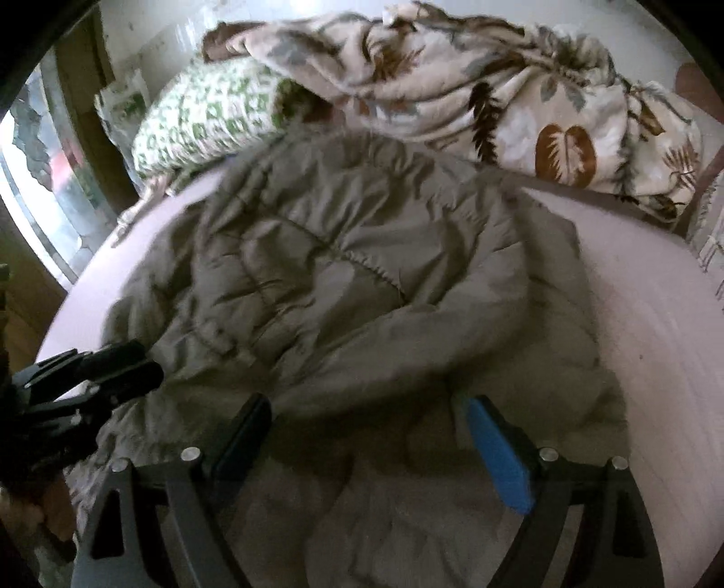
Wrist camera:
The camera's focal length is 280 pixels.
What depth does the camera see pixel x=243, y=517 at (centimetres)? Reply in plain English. The camera sees pixel x=243, y=517 at a depth of 11.1 cm.
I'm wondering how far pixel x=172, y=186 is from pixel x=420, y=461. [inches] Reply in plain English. A string stretched from pixel x=420, y=461 to pixel x=172, y=186 would measure 25.8 in.
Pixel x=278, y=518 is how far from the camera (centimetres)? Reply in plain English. In this image, the depth of pixel x=278, y=518 is roughly 11.2 cm.
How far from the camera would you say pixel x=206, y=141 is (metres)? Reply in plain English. The camera sees pixel x=206, y=141 at a depth of 0.401 m.
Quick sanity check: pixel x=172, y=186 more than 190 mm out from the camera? yes
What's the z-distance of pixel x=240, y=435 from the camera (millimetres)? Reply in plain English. Pixel x=240, y=435 lies at roughly 79 mm from the camera.
